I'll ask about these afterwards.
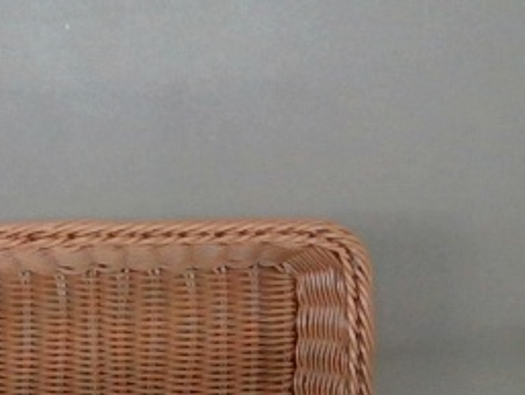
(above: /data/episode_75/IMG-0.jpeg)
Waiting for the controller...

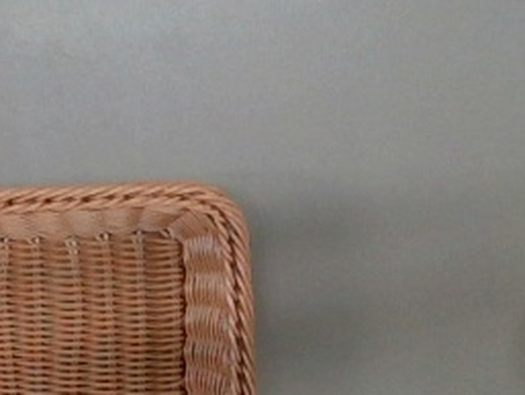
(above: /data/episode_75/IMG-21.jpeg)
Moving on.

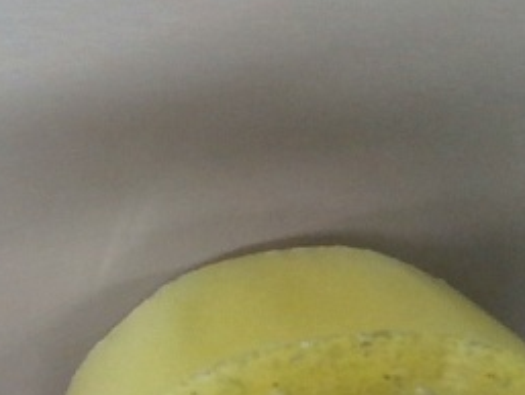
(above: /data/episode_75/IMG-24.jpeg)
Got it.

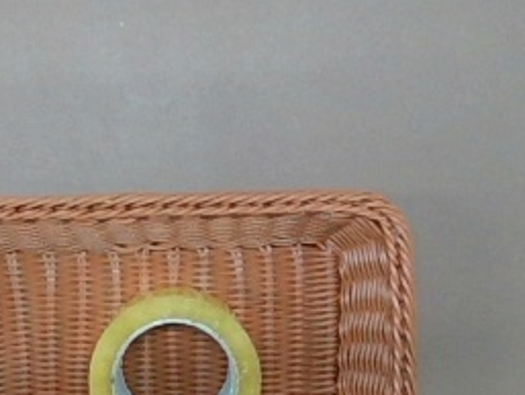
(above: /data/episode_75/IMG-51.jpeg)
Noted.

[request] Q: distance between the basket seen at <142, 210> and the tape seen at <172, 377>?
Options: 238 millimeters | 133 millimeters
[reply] 133 millimeters
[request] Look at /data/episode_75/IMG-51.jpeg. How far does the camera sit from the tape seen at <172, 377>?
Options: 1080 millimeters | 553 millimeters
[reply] 553 millimeters
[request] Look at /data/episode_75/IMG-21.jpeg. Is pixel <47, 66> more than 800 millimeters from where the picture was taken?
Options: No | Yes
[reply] No
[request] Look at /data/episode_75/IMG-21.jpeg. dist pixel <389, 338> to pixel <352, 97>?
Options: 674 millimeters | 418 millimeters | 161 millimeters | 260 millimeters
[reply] 161 millimeters
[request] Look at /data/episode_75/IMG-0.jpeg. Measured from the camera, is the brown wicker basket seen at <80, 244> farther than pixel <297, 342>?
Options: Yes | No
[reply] No
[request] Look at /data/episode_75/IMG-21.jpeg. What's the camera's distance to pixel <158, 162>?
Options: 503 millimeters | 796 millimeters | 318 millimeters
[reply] 503 millimeters
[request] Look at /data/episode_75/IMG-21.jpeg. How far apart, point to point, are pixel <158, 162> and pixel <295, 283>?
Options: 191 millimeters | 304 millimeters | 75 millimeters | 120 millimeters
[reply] 120 millimeters
